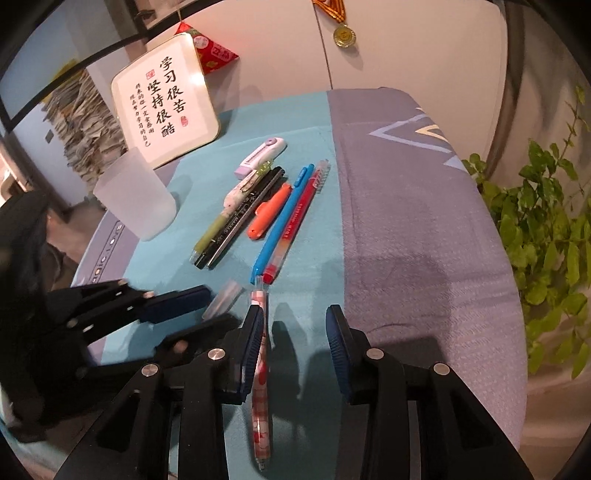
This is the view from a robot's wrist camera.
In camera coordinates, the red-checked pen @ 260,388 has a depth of 0.124 m.
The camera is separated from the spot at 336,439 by 0.103 m.
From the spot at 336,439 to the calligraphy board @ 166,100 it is 0.496 m.
